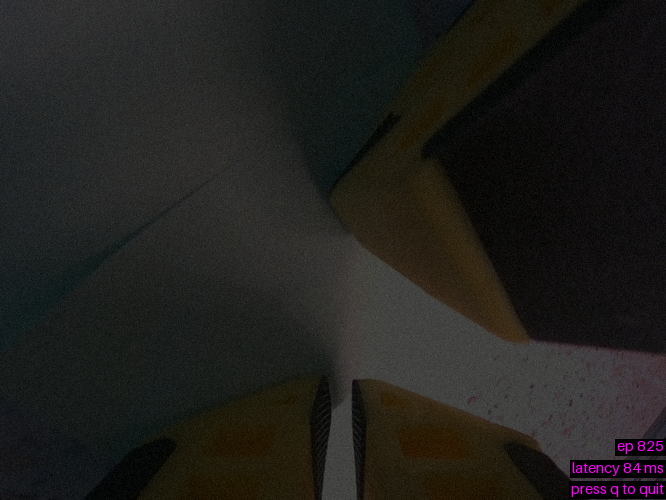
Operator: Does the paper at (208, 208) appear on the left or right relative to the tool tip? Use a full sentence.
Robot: For alignment with the paper at (208, 208), the direction of travel is left.
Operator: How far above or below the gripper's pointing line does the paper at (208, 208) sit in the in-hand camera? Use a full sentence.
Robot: For the arm to point straight at the paper at (208, 208), its up/down shift in the gripper's own frame is 4.7 centimeters up.
